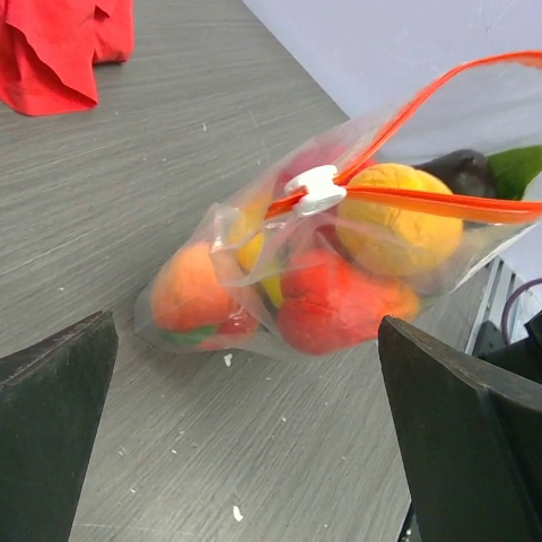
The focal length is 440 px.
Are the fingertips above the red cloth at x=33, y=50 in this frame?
no
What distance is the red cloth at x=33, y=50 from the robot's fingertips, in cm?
31.9 cm
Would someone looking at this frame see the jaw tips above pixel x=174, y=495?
yes
